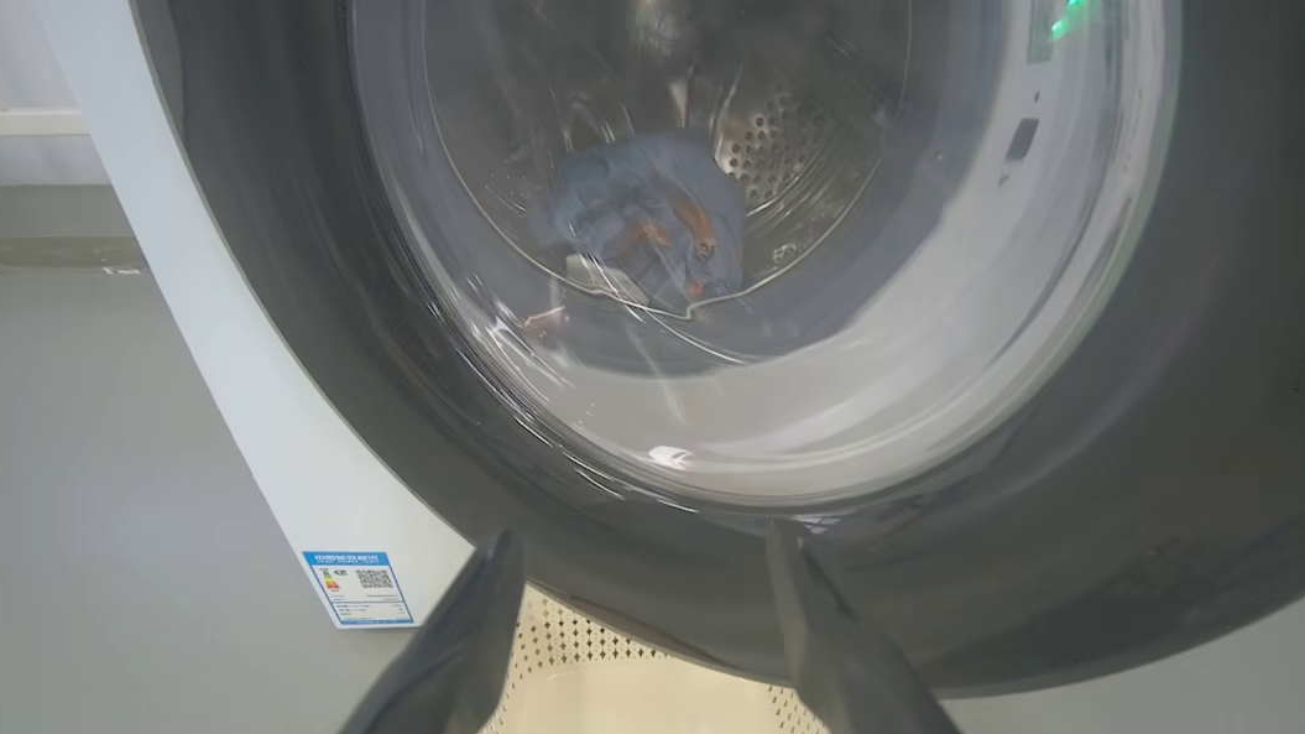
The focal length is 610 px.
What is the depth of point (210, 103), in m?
0.219
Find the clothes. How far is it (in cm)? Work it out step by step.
Pixel: (648, 228)
Edges: (549, 184), (743, 239)
Size in pixels = sqrt((743 - 549)^2 + (239 - 184)^2) = 202 px
Actual size: about 14.0 cm
Depth = focal length * actual size / size in pixels = 610 * 14.0 / 202 = 42.3 cm
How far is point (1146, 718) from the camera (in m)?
0.521
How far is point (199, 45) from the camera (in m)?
0.209
